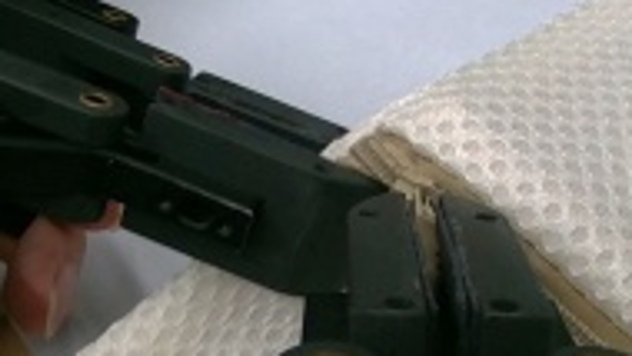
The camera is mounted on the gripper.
Please compute the straight-line distance between the spot at pixel 94,48 and the spot at pixel 364,14.
(A) 11.7 cm
(B) 42.0 cm
(C) 22.2 cm
A

What depth would a depth sensor at the camera report for the spot at pixel 364,14?
(A) 24.7 cm
(B) 52.1 cm
A

From this vantage point, how far off is the spot at pixel 61,321?
(A) 32.9 cm
(B) 17.7 cm
(C) 9.5 cm
B

camera to the spot at pixel 94,48 distance pls
(A) 15.1 cm
(B) 27.3 cm
A

what is distance between the spot at pixel 61,321 and the spot at pixel 131,171
(A) 4.3 cm
(B) 2.8 cm
(C) 10.3 cm
(D) 6.7 cm
D

Can you see whether the spot at pixel 320,4 or the spot at pixel 184,244 is farther from the camera?
(A) the spot at pixel 320,4
(B) the spot at pixel 184,244
A

Tell me the distance between the camera and the spot at pixel 131,171.
(A) 54.4 cm
(B) 26.4 cm
(C) 111.9 cm
(D) 12.8 cm
D

